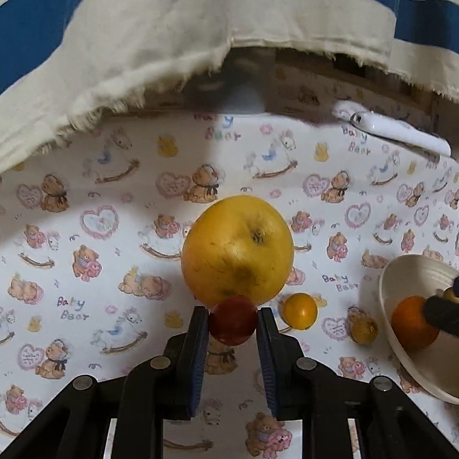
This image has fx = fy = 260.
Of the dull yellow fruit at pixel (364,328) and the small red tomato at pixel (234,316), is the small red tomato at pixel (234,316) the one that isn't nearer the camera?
no
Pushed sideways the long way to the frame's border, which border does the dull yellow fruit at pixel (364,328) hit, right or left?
left
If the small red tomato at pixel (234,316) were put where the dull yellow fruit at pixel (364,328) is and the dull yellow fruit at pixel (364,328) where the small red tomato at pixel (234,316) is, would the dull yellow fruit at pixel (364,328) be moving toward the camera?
yes
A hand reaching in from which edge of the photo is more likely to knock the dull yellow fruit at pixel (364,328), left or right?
right
